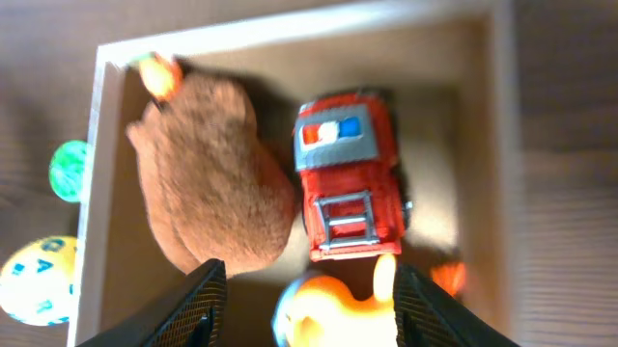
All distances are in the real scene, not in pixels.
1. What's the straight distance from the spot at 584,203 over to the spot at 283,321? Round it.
0.19m.
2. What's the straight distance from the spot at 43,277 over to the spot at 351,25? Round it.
0.26m.
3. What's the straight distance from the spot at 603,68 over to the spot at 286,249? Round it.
0.23m.
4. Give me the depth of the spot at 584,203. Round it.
0.18m.
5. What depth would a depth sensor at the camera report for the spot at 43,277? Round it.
0.22m.
